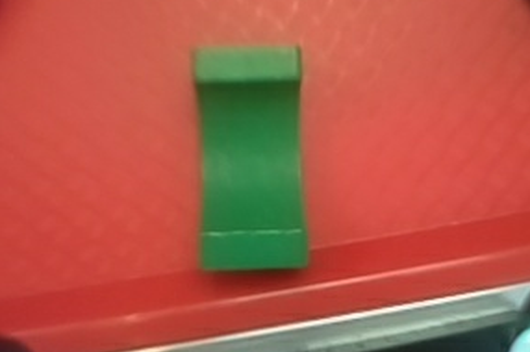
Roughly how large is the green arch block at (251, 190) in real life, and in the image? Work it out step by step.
Actual size ≈ 6.2 cm
Edge pixels: (246, 47), (255, 269)
Apparent size = √((255 − 246)² + (269 − 47)²) = 222 px
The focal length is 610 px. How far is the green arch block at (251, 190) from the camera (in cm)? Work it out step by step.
Depth = focal length × actual size / apparent size = 610 × 6.2 / 222 = 17.0 cm
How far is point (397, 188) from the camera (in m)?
0.198
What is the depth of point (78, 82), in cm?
19.7
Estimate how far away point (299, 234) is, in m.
0.171
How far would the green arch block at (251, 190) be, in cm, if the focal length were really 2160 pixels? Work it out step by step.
Depth = focal length × actual size / apparent size = 2160 × 6.2 / 222 = 60.3 cm
